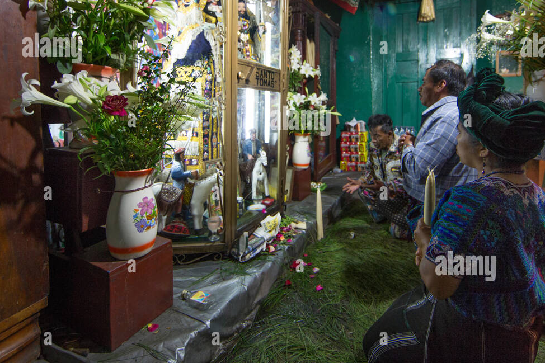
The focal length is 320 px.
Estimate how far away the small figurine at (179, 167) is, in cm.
250.6
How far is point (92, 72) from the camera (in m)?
1.57
